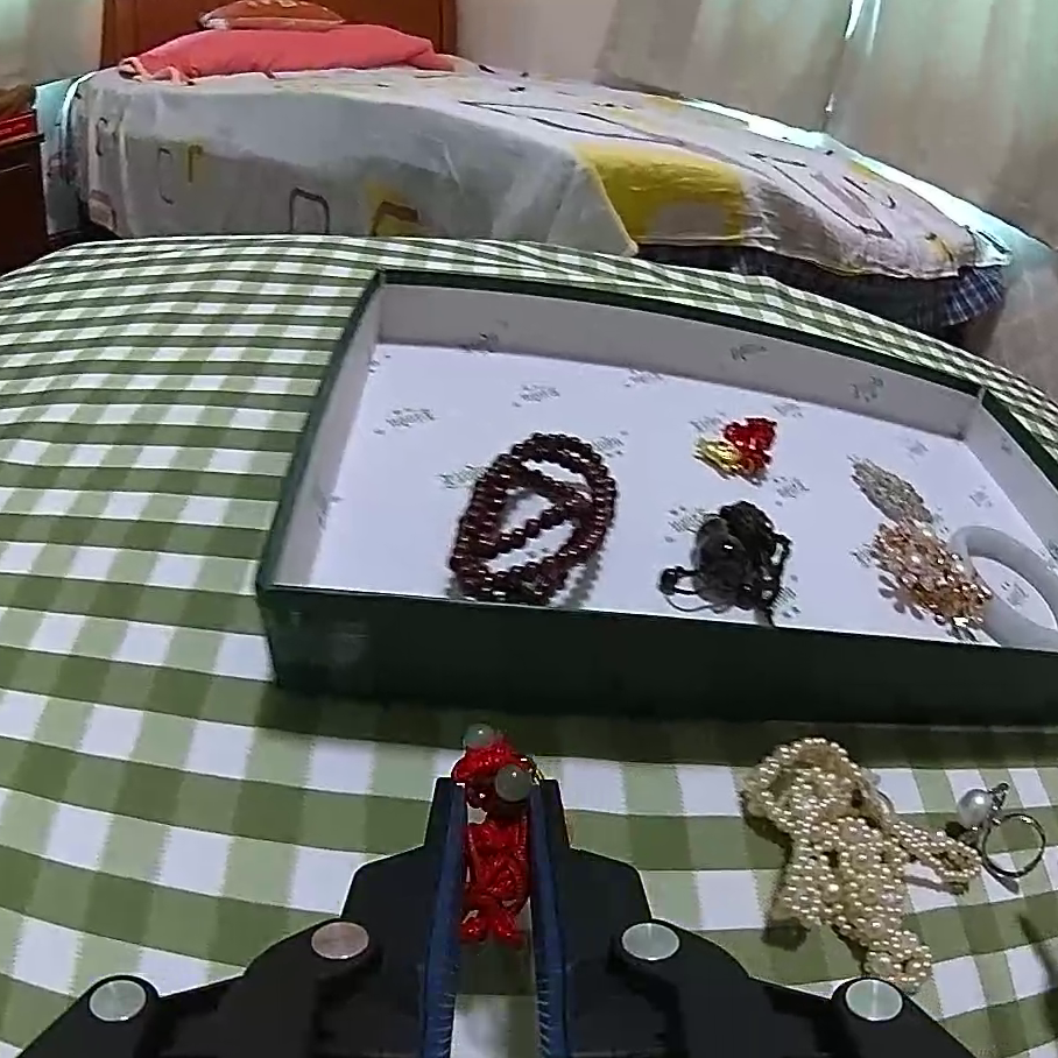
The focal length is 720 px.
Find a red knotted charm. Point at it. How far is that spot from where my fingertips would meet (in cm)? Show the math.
Where the fingertips would meet: pixel (497, 813), depth: about 13.1 cm
Red knotted charm: pixel (493, 866), depth: about 11.1 cm
Forward = object depth - fingertip depth = 11.1 - 13.1 = -2.0 cm
Right of the fingertips: about -0.1 cm
Down from the fingertips: about 0.4 cm
Distance = sqrt(forward^2 + right^2 + down^2) = sqrt((-2.0)^2 + (-0.1)^2 + 0.4^2) = 2.0 cm
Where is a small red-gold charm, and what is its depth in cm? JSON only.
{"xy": [743, 446], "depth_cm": 26.5}
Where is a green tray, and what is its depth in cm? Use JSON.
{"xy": [709, 679], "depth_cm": 16.6}
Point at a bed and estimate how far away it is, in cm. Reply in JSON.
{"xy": [499, 155], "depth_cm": 52.3}
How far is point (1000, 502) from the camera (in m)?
0.297
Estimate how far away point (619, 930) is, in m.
0.079
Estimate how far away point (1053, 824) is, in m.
0.166
